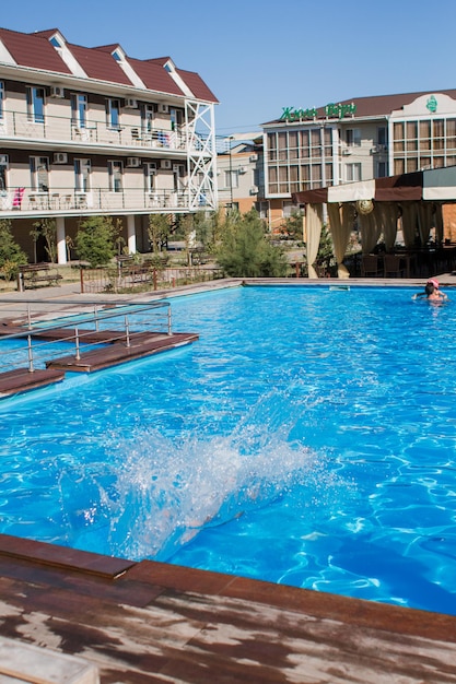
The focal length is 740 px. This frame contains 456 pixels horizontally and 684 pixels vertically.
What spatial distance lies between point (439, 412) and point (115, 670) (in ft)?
27.1

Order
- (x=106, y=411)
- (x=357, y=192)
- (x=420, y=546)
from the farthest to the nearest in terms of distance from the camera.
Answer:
(x=357, y=192), (x=106, y=411), (x=420, y=546)

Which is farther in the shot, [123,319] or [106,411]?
[123,319]

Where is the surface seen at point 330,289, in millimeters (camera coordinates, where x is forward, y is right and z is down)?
(23969, 3316, -1711)

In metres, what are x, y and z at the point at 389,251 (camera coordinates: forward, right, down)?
(27.84, 6.07, -3.38)

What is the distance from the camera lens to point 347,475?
832 cm

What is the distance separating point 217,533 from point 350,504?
1486 mm

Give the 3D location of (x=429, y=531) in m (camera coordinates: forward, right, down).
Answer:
(6.98, 1.89, 1.78)

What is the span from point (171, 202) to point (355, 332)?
2838 cm

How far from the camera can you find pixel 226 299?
23.2 m

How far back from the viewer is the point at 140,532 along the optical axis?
6969 millimetres

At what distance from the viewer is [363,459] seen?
884cm

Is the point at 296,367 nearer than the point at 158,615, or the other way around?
the point at 158,615

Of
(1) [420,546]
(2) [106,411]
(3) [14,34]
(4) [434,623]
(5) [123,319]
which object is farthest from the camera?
(3) [14,34]

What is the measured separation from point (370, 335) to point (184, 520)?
10229 millimetres

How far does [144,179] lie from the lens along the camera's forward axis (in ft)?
141

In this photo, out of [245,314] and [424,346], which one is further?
[245,314]

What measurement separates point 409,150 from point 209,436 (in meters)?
53.8

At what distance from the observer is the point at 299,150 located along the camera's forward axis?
62500 millimetres

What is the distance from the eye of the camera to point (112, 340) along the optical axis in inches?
594

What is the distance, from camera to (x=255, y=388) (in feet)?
39.8

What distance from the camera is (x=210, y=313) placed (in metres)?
20.7

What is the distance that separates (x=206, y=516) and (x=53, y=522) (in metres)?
1.55
